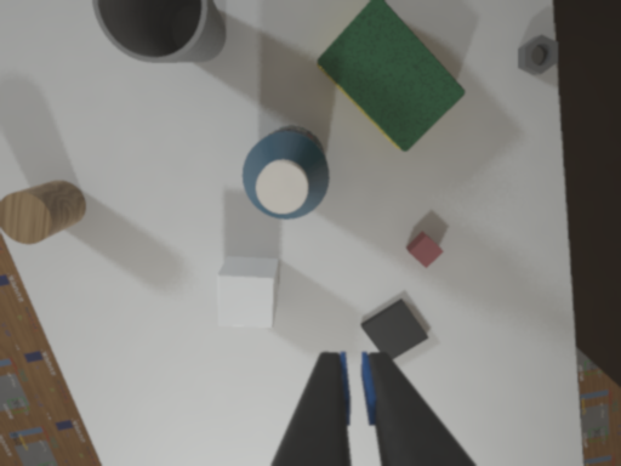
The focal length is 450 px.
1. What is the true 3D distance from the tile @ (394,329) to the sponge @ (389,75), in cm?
23.0
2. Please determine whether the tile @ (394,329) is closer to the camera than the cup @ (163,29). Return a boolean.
False
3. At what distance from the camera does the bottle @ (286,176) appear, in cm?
25.6
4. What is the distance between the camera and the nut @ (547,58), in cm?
35.9
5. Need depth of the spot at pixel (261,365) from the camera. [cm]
44.7
